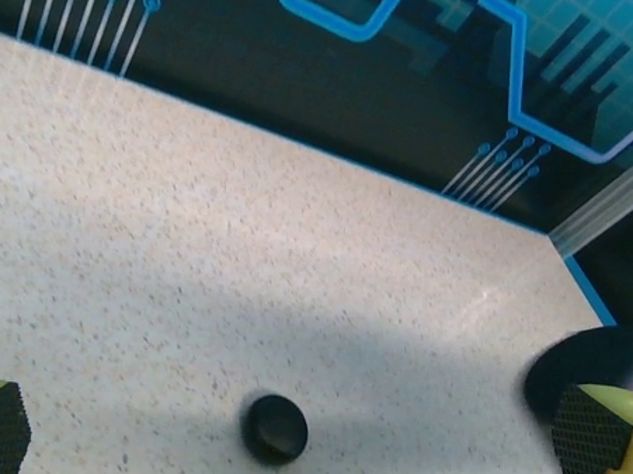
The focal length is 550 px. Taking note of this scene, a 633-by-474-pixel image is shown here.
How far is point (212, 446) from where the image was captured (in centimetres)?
37.2

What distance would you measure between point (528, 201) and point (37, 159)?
748 millimetres

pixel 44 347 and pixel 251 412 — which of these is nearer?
pixel 44 347

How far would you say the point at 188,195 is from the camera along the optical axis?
0.519m

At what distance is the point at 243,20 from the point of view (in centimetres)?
58.8

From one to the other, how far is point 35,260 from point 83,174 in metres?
0.105

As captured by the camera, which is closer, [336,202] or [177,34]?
[177,34]

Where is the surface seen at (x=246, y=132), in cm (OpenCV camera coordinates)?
(-8.5, -12.6, 64.9)

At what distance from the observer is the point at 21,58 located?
0.511 m

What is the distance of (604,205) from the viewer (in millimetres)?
924

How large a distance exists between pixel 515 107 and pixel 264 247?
1.435 feet

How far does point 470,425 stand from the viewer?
0.533 m

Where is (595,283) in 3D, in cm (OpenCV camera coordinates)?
(46.3, 7.7, 93.7)

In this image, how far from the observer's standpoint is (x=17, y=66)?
50.0 centimetres

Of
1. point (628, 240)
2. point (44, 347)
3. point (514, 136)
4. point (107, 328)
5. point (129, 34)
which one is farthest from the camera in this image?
point (628, 240)

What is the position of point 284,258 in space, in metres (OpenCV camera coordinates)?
(-0.032, 0.021, 0.538)

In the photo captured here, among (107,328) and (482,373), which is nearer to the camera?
(107,328)

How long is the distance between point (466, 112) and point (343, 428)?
480 mm

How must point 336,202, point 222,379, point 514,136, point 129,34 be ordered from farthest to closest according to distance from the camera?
point 514,136, point 336,202, point 129,34, point 222,379

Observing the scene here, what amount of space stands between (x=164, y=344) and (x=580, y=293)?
0.700 meters

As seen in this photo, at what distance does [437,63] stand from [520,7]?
11.1 cm

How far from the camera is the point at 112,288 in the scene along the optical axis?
16.00 inches

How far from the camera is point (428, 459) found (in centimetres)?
47.5
